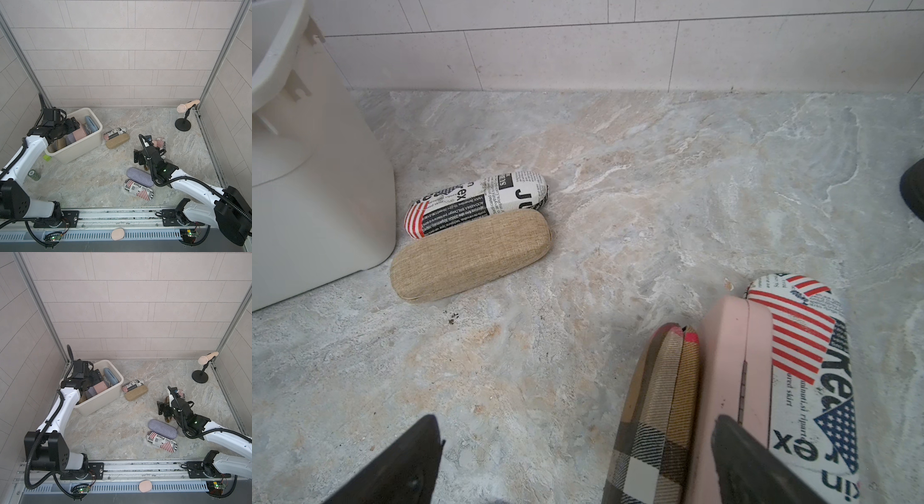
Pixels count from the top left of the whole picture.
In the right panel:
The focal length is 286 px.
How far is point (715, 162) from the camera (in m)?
0.35
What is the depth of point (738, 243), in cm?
28.6
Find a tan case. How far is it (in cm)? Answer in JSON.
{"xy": [471, 254], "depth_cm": 27.5}
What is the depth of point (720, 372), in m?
0.16
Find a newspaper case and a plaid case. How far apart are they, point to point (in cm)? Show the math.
Newspaper case: at (476, 202), depth ≈ 30.9 cm
Plaid case: at (658, 414), depth ≈ 16.5 cm
Difference across the image ≈ 20.9 cm
Depth difference = 30.9 − 16.5 = 14.4 cm
Distance = √(difference across the image² + depth difference²) = √(20.9² + 14.4²) = 25.4 cm
